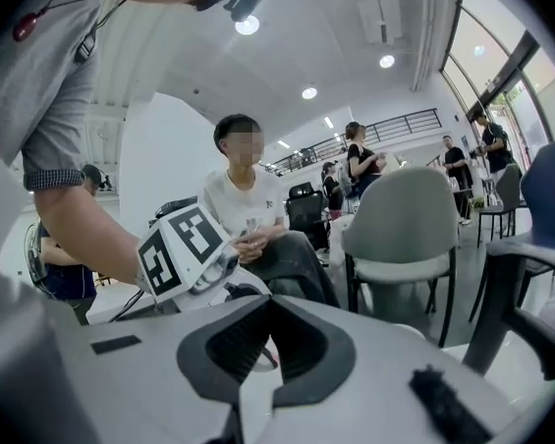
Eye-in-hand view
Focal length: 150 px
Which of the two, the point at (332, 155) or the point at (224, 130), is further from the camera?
point at (332, 155)
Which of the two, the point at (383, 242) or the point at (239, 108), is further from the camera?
point at (239, 108)
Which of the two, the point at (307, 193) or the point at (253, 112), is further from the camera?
point at (253, 112)
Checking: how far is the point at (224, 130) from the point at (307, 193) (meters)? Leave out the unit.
1.44
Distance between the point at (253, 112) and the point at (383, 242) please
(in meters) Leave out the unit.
6.36
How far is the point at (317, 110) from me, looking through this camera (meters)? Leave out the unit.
4.87
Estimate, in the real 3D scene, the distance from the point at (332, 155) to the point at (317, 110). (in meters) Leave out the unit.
1.91
